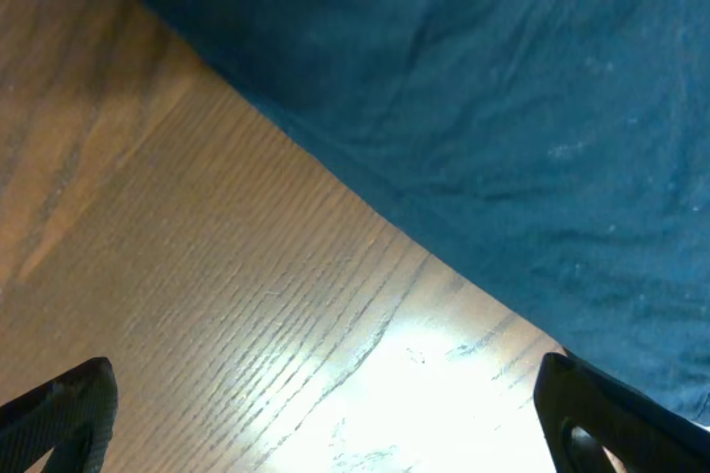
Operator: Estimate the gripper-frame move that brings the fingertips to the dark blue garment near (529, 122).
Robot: 10.1 centimeters to the right, 3.4 centimeters up, 14.3 centimeters forward.
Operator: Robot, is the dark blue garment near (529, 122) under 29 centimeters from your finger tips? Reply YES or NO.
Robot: YES.
